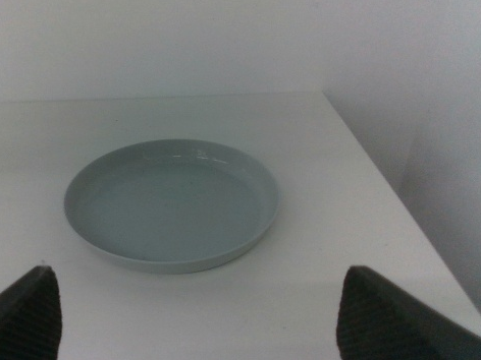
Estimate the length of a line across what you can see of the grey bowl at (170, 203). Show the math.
Real size ~ 17.8 cm
Edges: (64, 206), (276, 206)
Apparent size = 276 - 64 = 212 px
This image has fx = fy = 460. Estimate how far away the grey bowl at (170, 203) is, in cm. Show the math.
Depth = focal length * real size / apparent size = 460 * 17.8 / 212 = 38.6 cm
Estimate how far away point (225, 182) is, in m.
0.43
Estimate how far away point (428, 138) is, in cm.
62.3
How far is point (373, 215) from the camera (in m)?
0.40
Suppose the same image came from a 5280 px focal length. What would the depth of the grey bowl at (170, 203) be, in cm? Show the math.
Depth = focal length * real size / apparent size = 5280 * 17.8 / 212 = 443.3 cm
